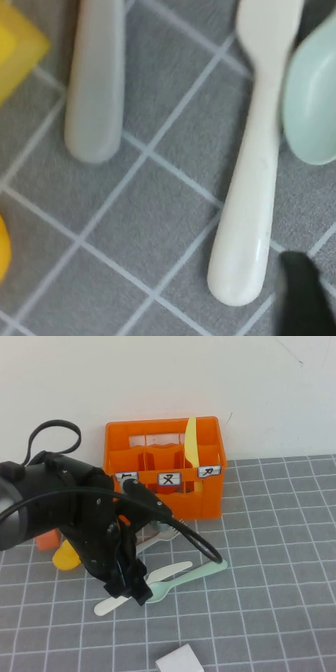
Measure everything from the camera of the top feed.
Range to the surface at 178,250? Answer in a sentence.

That's 219 mm.

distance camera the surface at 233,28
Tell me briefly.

201 mm.

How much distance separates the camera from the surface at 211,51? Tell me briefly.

Looks like 204 mm.

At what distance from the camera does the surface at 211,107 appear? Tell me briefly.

Estimated at 208 mm.

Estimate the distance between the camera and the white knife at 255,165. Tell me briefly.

Somewhere near 198 mm.

